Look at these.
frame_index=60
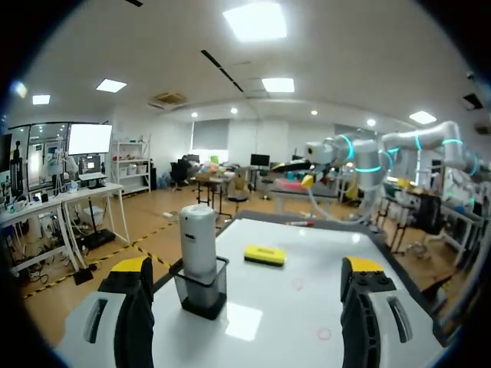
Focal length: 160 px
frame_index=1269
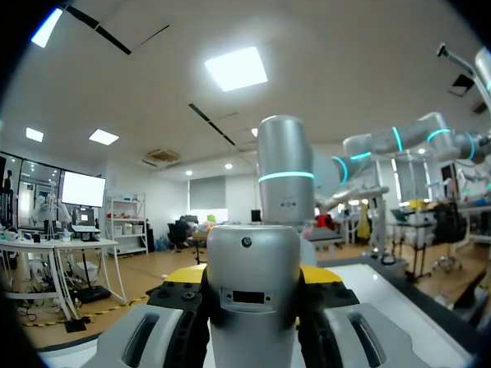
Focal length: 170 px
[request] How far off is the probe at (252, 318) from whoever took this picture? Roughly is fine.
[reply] 7 cm
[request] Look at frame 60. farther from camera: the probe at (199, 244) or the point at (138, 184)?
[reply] the point at (138, 184)
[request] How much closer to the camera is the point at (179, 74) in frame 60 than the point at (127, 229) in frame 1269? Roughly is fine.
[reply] 143 cm
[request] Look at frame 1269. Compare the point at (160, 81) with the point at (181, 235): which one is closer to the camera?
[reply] the point at (160, 81)
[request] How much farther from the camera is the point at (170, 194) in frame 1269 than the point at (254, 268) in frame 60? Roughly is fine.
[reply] 517 cm
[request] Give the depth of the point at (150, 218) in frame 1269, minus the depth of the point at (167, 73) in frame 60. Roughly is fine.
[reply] 258 cm
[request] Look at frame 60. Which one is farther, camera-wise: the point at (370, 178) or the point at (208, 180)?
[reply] the point at (208, 180)
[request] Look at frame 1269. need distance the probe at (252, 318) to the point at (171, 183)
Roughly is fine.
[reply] 613 cm
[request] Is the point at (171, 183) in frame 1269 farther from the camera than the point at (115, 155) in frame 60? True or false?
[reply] true
